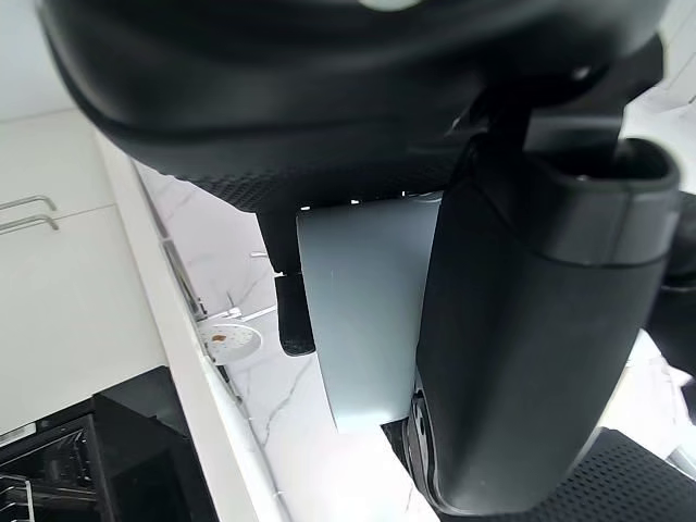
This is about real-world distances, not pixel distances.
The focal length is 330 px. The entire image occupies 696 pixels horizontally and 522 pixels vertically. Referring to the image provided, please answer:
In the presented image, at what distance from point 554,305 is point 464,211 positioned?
0.022 meters

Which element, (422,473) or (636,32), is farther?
(422,473)

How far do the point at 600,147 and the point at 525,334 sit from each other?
32 mm

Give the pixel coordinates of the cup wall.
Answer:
[365,317]

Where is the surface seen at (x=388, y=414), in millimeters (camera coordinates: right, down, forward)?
(7, 40, 95)

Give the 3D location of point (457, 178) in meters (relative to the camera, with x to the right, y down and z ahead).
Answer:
(0.018, -0.019, 0.064)

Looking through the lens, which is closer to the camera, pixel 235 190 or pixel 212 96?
pixel 212 96

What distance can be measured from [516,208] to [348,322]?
5.2 cm

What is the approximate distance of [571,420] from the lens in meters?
0.063

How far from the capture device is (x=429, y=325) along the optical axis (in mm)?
81

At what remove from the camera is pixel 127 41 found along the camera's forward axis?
0.043 m

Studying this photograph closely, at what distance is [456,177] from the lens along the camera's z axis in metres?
0.065

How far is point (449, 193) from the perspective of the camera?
67 mm

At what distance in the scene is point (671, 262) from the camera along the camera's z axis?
7.3 centimetres

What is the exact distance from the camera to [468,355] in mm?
67

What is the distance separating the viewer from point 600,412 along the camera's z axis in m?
0.064

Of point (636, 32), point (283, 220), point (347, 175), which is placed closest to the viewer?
point (636, 32)

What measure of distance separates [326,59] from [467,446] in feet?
0.248
